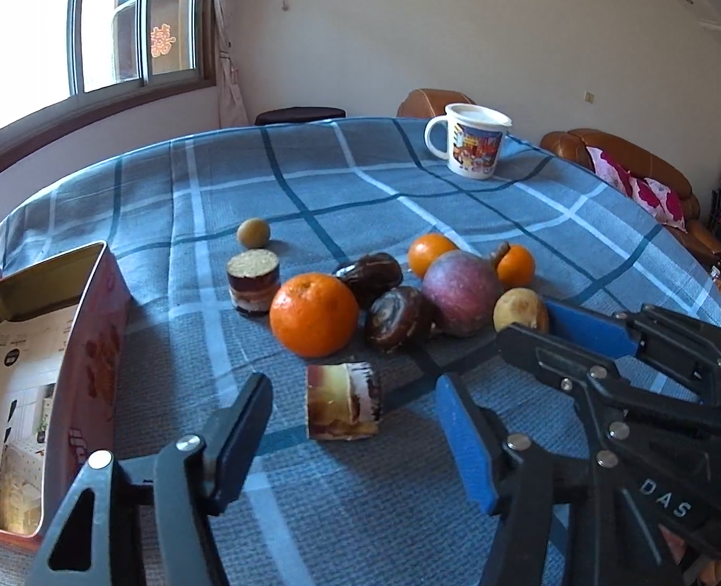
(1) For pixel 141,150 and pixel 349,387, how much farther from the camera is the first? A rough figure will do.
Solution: 21cm
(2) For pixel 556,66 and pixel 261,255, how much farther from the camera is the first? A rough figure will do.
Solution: 156cm
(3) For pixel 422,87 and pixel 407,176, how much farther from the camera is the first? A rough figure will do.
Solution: 164cm
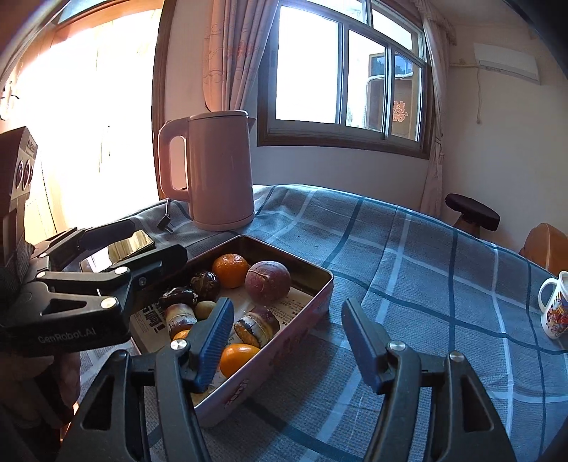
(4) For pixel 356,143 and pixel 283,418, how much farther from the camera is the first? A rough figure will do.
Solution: 123cm
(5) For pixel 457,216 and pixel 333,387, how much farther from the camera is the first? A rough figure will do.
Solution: 161cm
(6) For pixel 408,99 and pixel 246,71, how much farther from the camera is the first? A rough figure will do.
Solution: 77cm
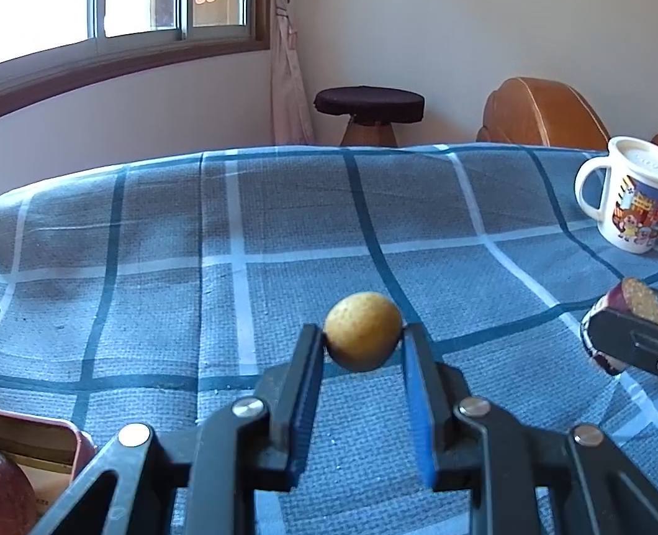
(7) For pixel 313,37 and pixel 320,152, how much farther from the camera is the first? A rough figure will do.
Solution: 180cm
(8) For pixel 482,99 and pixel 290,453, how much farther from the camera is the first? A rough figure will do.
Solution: 199cm
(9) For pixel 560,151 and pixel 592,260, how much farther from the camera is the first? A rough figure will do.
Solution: 8cm
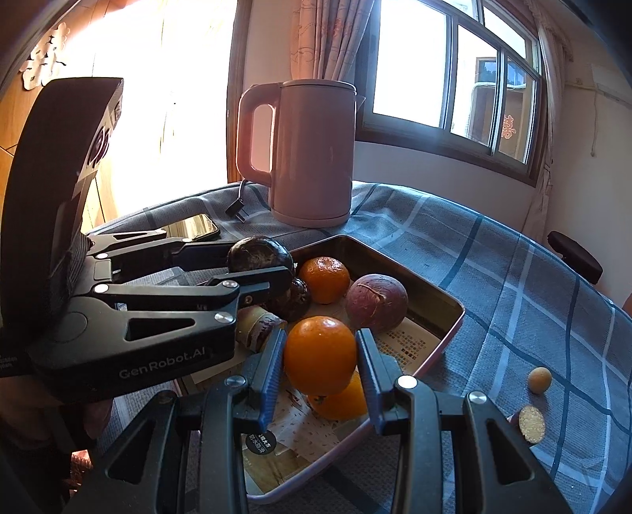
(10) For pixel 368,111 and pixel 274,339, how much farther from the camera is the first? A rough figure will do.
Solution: 86cm
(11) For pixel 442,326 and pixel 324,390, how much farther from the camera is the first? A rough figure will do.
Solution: 9cm
